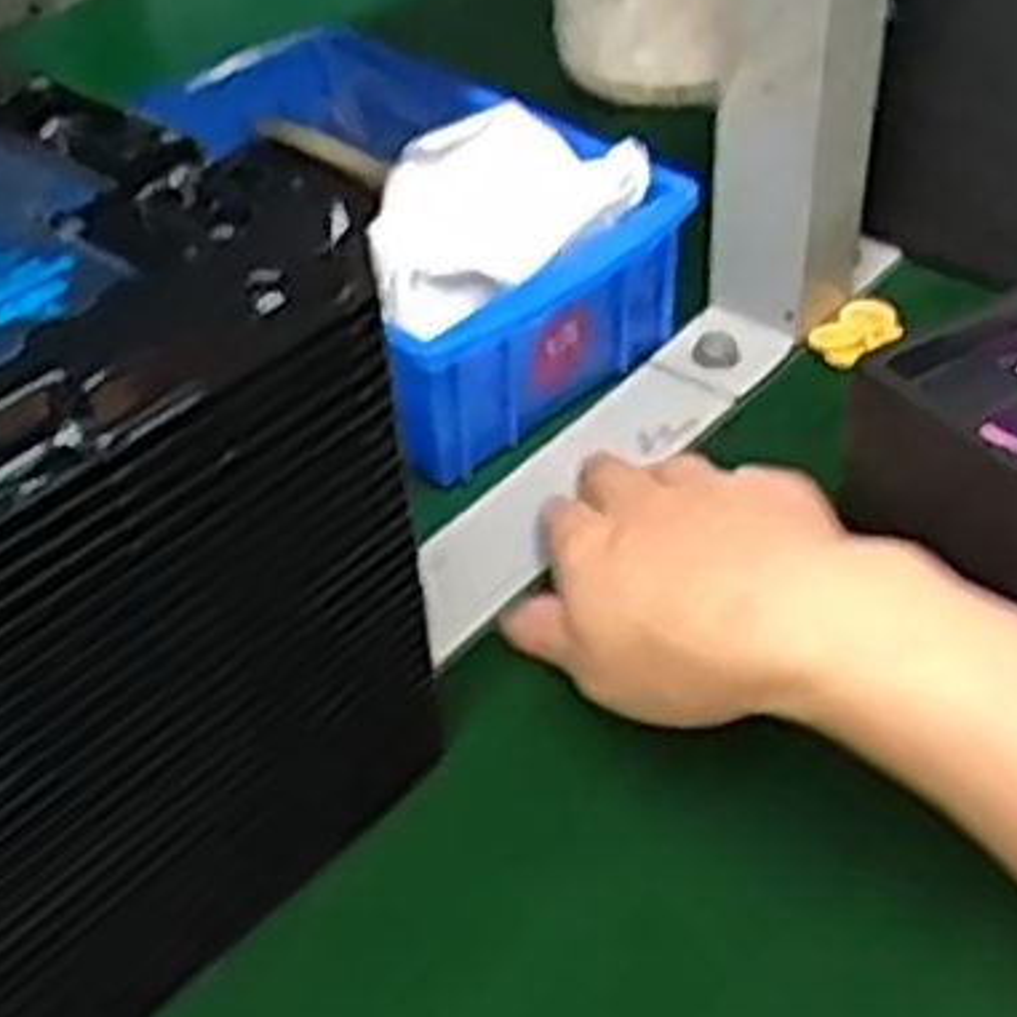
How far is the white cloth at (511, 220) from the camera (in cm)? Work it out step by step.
Opposite edges: (382, 317), (643, 149)
True size ≈ 11.2 cm
Size in the image = √((643 - 382)² + (317 - 149)²) = 310 px
Focal length ≈ 1620 px
Distance = focal length · true size / size in the image = 1620 · 11.2 / 310 = 58.5 cm
